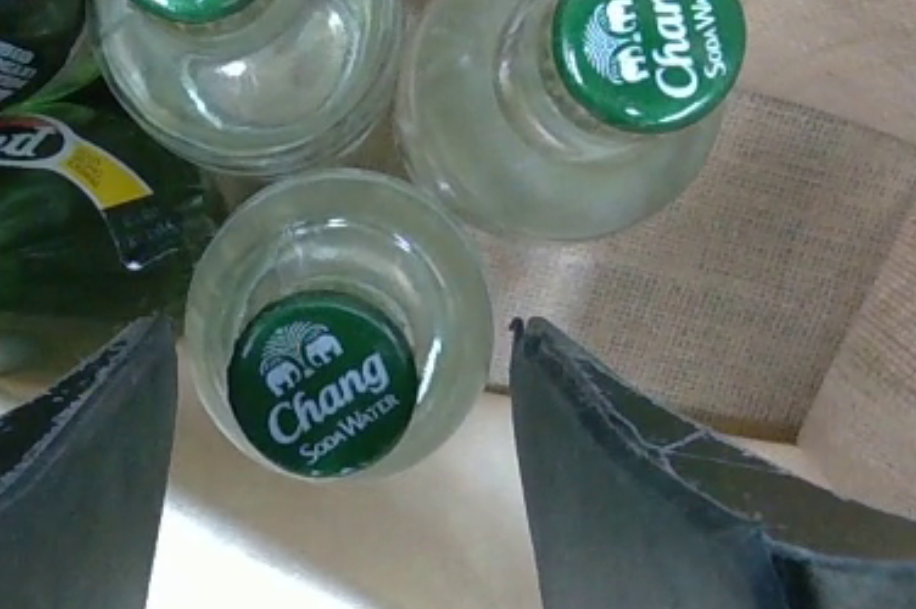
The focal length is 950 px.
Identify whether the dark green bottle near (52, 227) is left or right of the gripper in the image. left
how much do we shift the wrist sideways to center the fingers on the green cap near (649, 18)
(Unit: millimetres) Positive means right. +42
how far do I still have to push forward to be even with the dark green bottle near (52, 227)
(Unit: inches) 1.0
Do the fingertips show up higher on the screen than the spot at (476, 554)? yes
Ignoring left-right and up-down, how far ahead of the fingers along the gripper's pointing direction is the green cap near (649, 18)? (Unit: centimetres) 2.3
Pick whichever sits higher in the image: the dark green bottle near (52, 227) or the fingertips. the dark green bottle near (52, 227)
